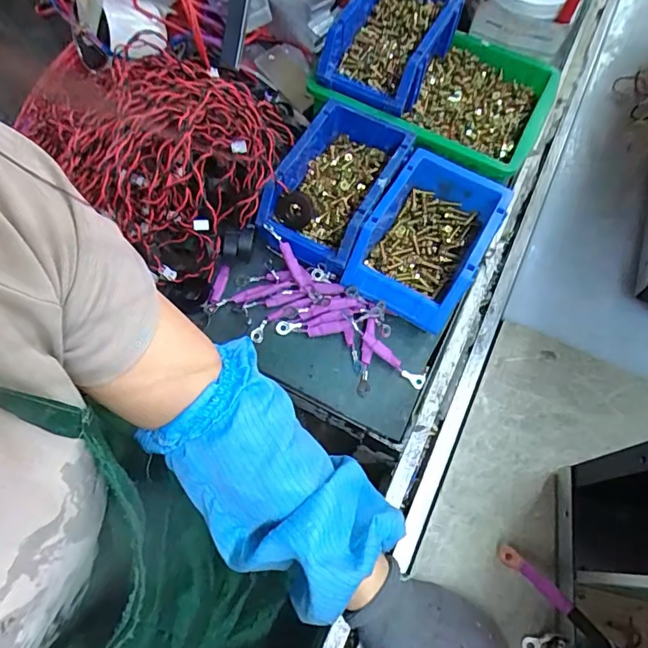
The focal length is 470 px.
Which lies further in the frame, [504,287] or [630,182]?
[630,182]

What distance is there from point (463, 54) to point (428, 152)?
199 millimetres

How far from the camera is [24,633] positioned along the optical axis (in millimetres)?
234

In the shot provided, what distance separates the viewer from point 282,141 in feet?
1.582

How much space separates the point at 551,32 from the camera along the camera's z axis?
54.3cm

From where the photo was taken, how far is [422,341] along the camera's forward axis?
466 mm

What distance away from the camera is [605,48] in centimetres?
73.6

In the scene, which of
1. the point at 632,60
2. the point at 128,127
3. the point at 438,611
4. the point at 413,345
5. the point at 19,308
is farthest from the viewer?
the point at 632,60

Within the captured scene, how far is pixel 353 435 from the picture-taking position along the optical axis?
449 millimetres

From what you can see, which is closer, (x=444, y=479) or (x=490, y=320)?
(x=444, y=479)

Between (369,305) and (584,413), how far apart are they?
0.240 meters

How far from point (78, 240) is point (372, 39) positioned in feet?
1.415

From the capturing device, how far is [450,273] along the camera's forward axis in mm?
467

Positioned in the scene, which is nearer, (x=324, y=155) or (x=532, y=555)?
(x=532, y=555)

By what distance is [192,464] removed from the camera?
13.86 inches

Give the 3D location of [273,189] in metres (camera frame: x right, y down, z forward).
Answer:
(-0.048, -0.127, 0.448)

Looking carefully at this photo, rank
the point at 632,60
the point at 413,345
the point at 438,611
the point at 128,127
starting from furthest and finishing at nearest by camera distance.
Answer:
the point at 632,60, the point at 413,345, the point at 128,127, the point at 438,611

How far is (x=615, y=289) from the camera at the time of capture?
53.0 centimetres

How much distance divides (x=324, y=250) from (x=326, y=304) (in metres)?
0.053

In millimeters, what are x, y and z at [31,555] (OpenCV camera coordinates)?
(-143, 113, 231)

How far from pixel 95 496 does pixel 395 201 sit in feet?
1.247

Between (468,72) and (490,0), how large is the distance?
0.083 meters

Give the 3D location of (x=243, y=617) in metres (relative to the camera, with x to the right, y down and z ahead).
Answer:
(-0.081, 0.296, 0.476)
